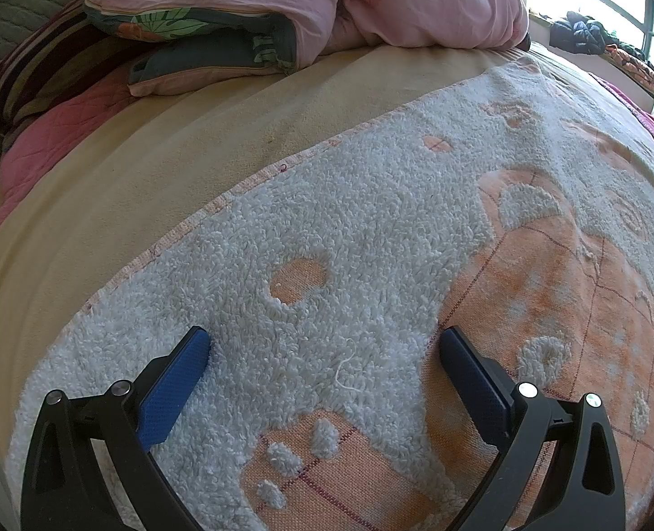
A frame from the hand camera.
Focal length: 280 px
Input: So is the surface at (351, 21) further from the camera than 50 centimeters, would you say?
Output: No.
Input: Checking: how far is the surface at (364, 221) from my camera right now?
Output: 12.0 centimeters.
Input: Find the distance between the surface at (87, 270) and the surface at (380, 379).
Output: 14.9 centimeters.
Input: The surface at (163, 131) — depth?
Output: 18.2 centimeters.
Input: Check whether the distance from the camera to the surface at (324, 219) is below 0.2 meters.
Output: Yes.
